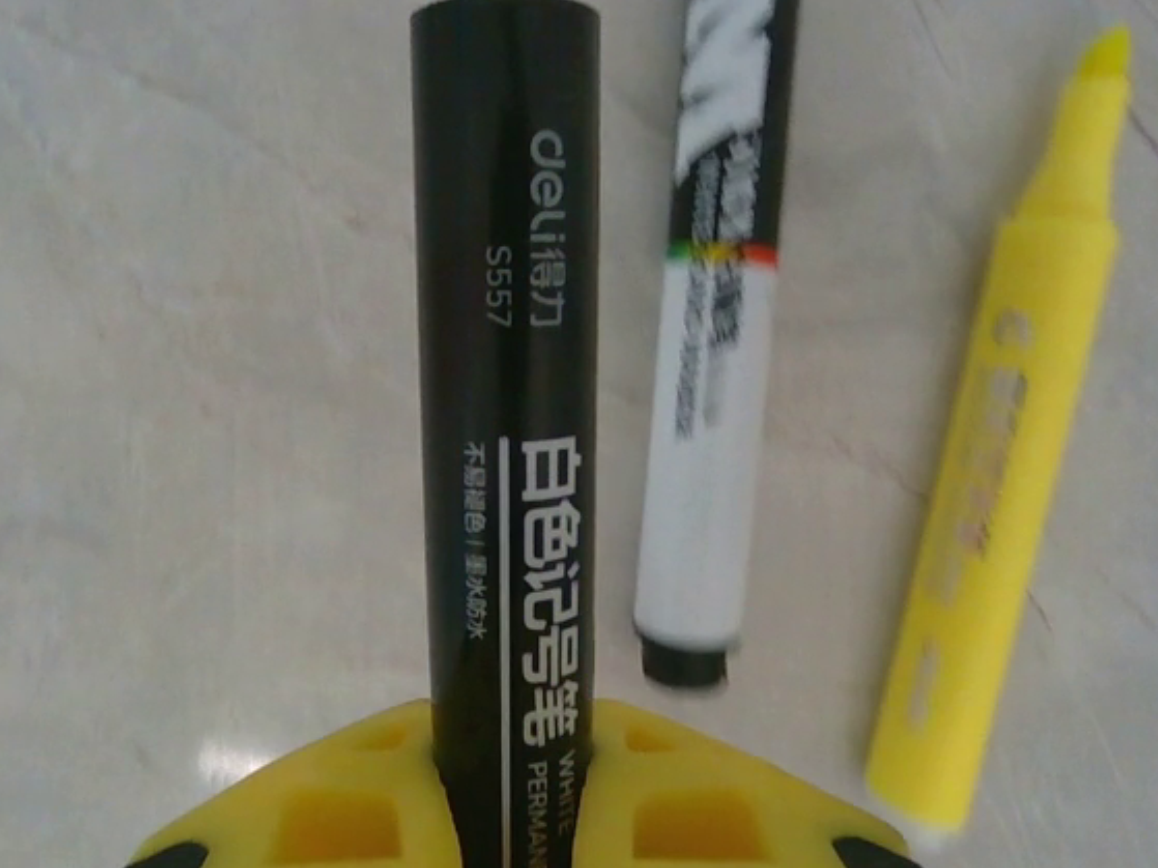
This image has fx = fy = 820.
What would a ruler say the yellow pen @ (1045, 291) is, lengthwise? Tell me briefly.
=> Judging from the image, the yellow pen @ (1045, 291) is about 11.9 cm long.
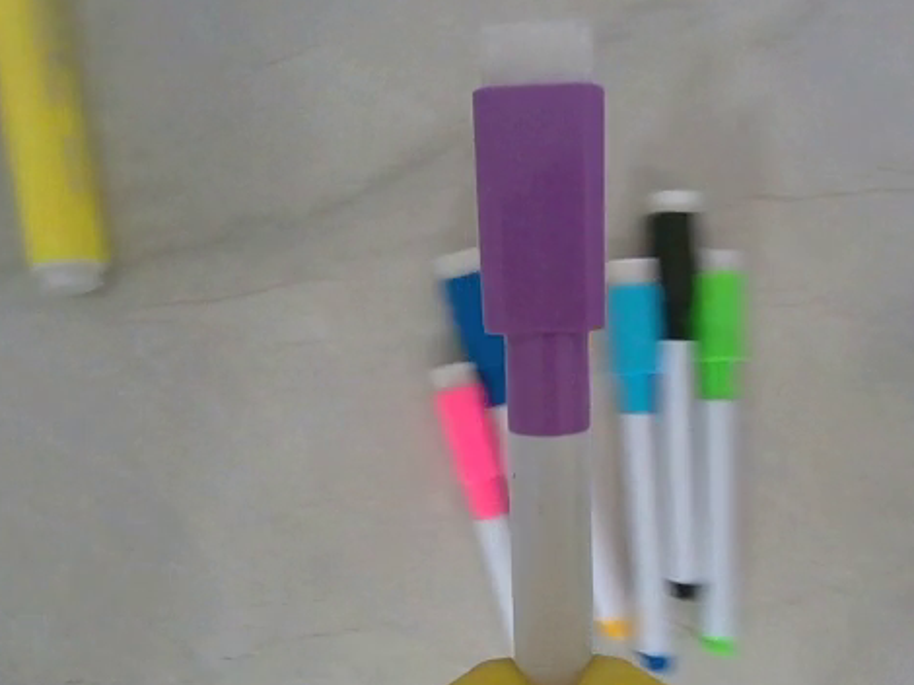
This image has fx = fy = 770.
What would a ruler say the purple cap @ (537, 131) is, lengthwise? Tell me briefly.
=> Judging from the image, the purple cap @ (537, 131) is about 3.2 cm long.
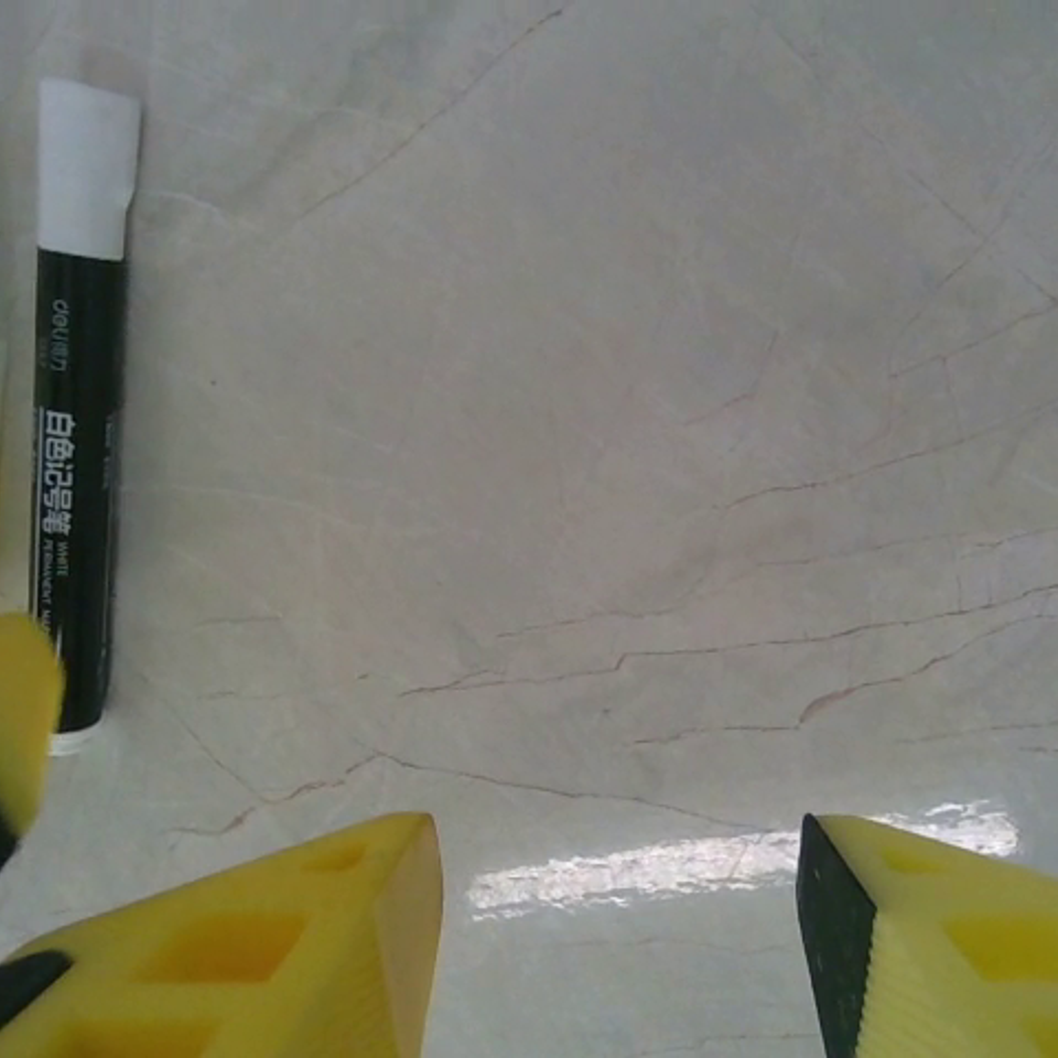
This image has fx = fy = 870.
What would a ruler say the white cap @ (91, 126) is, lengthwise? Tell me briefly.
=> Judging from the image, the white cap @ (91, 126) is about 3.5 cm long.
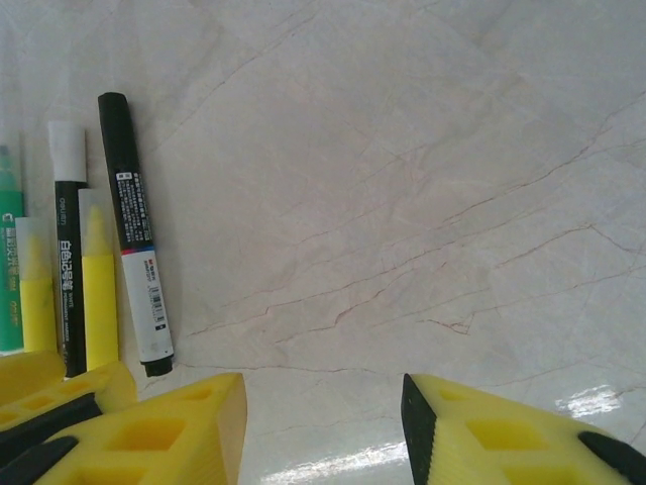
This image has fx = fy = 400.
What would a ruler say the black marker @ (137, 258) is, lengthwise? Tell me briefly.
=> Judging from the image, the black marker @ (137, 258) is about 14.4 cm long.
